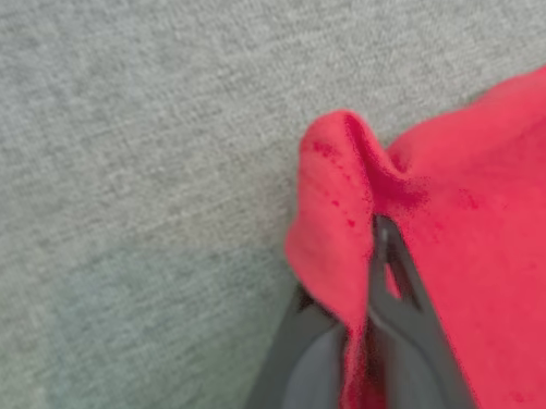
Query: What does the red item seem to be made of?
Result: It seems to be made of soft fabric.
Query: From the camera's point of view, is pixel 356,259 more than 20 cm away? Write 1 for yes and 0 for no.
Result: 0
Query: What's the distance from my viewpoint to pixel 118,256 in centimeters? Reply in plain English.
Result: It's about 9.4 cm away.
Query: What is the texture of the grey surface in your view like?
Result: Finely woven and speckled
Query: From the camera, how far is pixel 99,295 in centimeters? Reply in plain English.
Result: Its depth is about 9.2 cm.
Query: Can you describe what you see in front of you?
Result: A bright red piece of cloth lies on a grey, fabric-like surface, covering much of the right side of the view. The dark jaws of your gripper come in from the bottom and are at a raised fold of the cloth.
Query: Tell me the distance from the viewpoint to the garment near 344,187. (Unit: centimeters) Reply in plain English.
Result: Approximately 9.3 cm.
